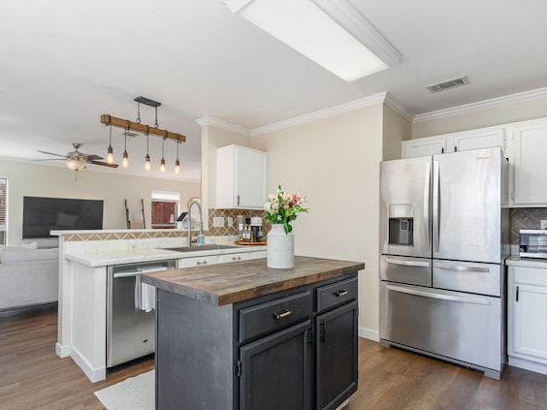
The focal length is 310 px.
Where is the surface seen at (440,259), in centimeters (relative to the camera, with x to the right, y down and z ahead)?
(151, 49, 288)

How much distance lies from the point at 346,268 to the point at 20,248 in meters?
4.15

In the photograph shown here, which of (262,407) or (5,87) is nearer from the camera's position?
(262,407)

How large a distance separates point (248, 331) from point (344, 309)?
86 centimetres

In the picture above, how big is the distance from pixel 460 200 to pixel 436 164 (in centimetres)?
38

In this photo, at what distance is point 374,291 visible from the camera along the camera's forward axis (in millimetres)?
3382

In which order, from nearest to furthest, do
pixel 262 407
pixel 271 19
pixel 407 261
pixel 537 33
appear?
pixel 262 407 < pixel 271 19 < pixel 537 33 < pixel 407 261

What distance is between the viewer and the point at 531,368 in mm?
2730

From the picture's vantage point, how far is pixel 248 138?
15.4ft

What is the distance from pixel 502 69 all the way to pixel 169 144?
490cm

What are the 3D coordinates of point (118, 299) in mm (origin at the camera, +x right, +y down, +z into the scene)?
(-1260, 773, 2510)

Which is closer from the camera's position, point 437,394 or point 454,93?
point 437,394

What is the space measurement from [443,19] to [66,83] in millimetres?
3297

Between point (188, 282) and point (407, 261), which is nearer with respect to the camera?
point (188, 282)

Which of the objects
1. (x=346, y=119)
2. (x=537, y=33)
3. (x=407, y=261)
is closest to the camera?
(x=537, y=33)

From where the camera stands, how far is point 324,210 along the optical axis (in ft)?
12.6

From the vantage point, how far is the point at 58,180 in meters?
7.27

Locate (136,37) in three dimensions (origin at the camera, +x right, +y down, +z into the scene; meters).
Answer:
(-1.00, -1.22, 2.24)

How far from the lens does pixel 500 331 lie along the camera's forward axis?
2.61 m

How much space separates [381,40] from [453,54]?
0.71 m

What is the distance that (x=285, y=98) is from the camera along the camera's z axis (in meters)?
3.46

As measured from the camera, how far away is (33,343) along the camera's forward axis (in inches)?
121

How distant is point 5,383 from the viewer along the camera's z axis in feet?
7.69
